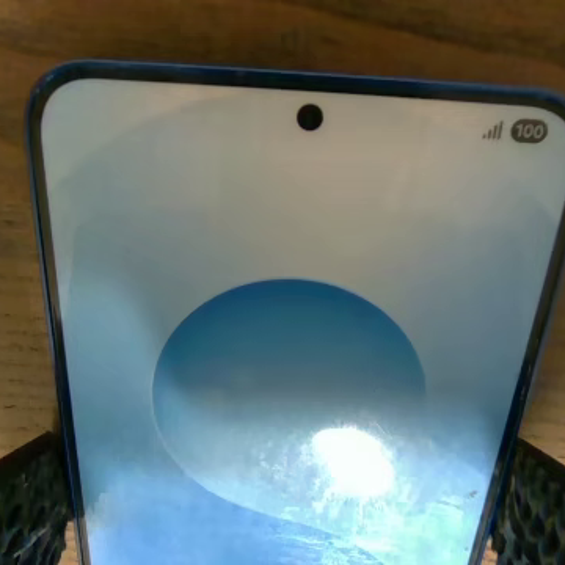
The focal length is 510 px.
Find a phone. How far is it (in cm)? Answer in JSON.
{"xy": [306, 225], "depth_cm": 7.2}
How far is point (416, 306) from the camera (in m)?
0.076
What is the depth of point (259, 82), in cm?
6.7
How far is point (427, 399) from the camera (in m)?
0.081
